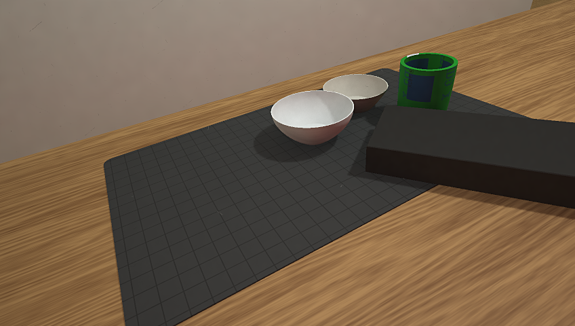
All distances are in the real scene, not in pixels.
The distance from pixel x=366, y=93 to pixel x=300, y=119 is 13.5 cm.
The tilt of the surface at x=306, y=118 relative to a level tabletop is 43°.
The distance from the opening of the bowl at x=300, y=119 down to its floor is 4.0 cm.
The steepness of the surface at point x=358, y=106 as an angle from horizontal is 56°.
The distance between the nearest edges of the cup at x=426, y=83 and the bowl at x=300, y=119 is 7.4 cm.
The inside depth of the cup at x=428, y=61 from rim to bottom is 7.3 cm.
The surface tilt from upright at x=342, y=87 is 34°.
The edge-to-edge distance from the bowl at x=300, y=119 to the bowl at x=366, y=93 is 1.0 cm.
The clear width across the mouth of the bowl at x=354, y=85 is 9.6 cm.
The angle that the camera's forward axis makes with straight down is 55°.
